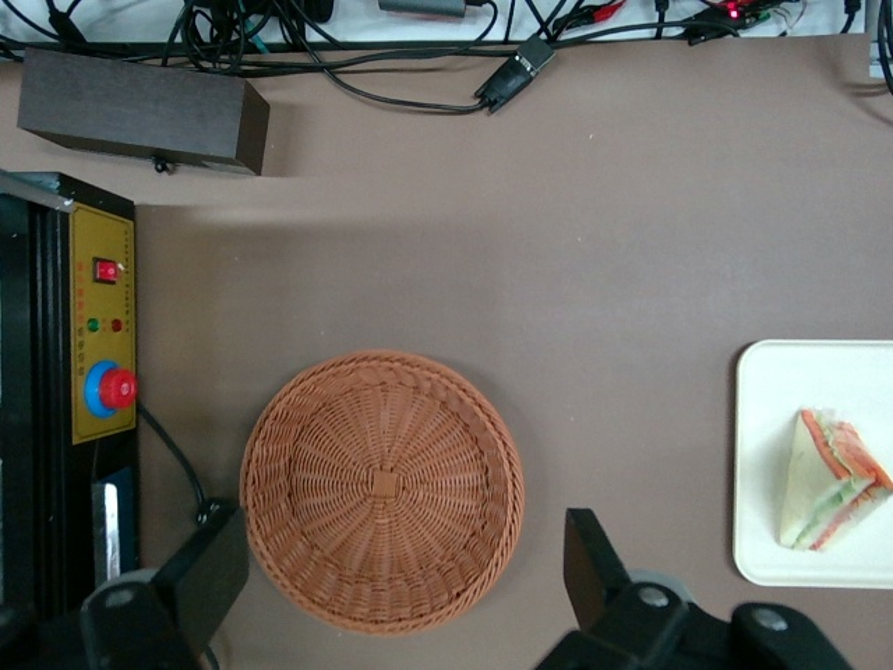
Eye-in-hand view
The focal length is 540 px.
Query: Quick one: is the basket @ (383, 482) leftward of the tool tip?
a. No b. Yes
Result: b.
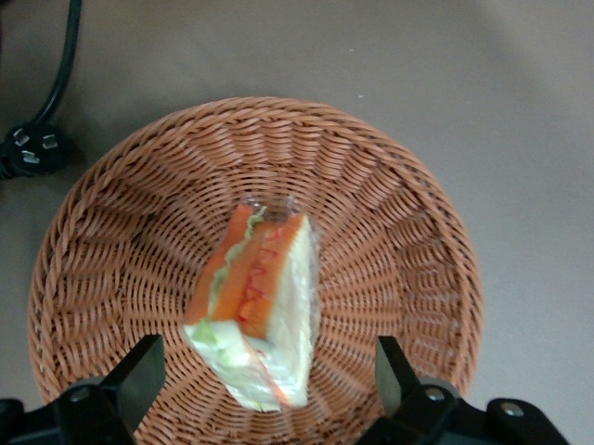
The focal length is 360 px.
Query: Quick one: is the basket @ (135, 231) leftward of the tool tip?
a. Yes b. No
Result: a.
